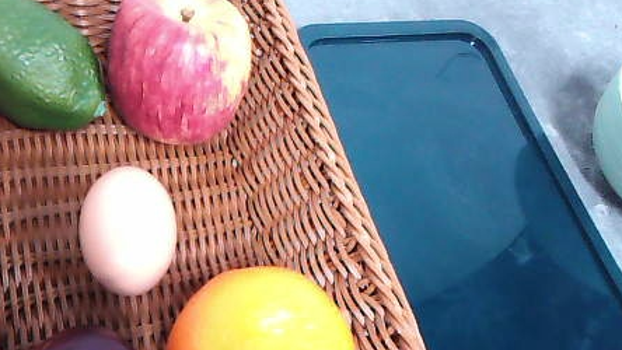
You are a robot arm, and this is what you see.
(1) If a divider were set up midway between the apple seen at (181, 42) and the green fruit seen at (9, 49), which compartment would the apple end up in, from the camera's view: left or right?
Solution: Right
(2) Measuring in pixels up from the bottom edge of the photo, is the green fruit seen at (9, 49) at a lesser height than the egg seen at (128, 217)?
Solution: No
(3) Tap the green fruit seen at (9, 49) on its side nearest the egg seen at (128, 217). Does it scoot left or right as the camera sees it?
Solution: Left
(4) Poking the apple so it moves away from the image's vertical centre line: left or right side?
Solution: Right
